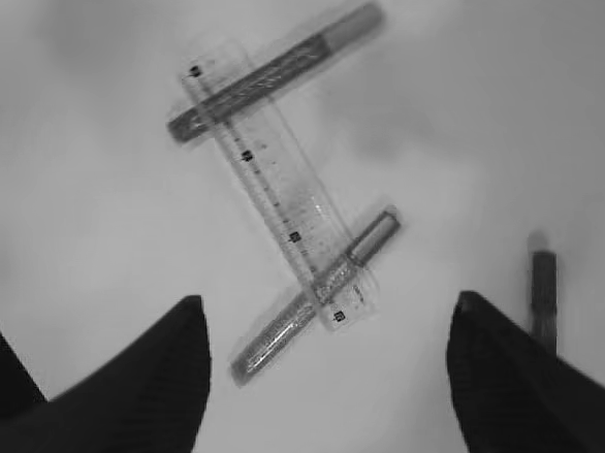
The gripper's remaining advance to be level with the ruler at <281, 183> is 165 mm.
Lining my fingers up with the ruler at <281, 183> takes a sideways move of 23 mm to the left.
